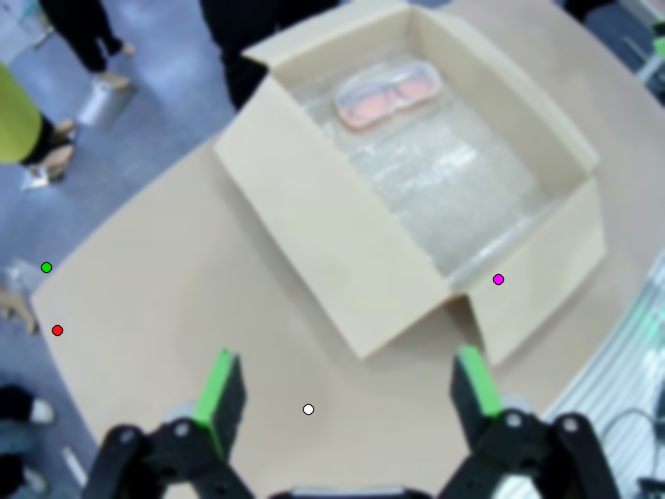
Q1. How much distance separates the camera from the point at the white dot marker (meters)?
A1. 0.421

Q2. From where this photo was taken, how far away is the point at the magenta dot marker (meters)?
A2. 0.358

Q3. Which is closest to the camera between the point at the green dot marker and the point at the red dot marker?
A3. point at the red dot marker

